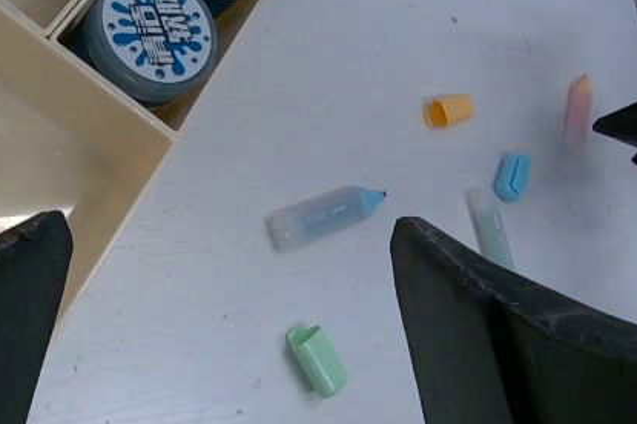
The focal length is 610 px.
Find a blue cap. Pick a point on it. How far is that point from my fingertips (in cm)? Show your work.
Where the fingertips would meet: pixel (227, 229), depth: about 14.9 cm
Blue cap: pixel (514, 166), depth: about 52.8 cm
Ahead = object depth - fingertip depth = 52.8 - 14.9 = 37.9 cm
Right of the fingertips: about 23.9 cm
Down from the fingertips: about -1.2 cm
Total distance = sqrt(ahead^2 + right^2 + down^2) = sqrt(37.9^2 + 23.9^2 + (-1.2)^2) = 44.8 cm
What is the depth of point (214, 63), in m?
0.315
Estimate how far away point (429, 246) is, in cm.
12.0
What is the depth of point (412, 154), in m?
0.481
